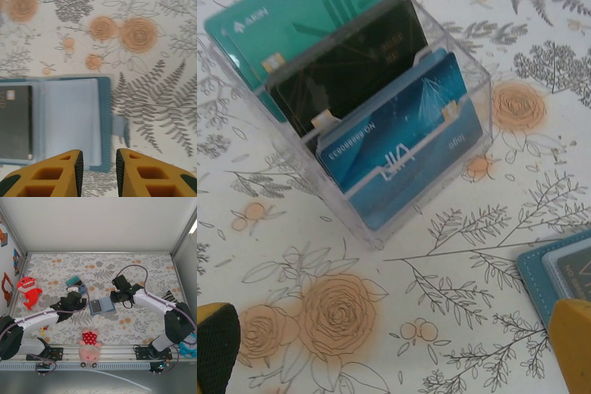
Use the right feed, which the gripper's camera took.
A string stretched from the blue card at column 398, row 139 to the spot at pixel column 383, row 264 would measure seven centimetres.
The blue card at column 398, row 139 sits seventeen centimetres from the camera.
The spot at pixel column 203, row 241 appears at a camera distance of eighteen centimetres.
